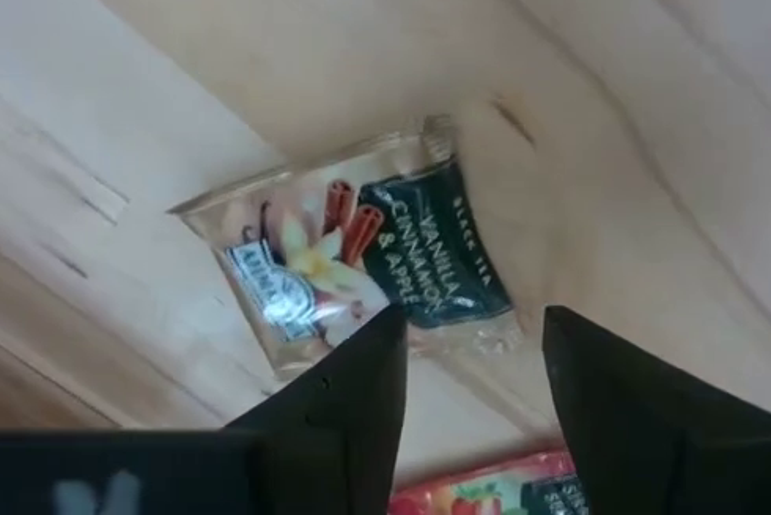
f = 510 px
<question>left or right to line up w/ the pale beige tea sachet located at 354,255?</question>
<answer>left</answer>
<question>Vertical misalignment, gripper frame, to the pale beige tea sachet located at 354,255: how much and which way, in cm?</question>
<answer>up 0.6 centimeters</answer>
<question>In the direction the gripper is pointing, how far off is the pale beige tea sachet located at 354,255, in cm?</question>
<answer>2.2 centimeters</answer>
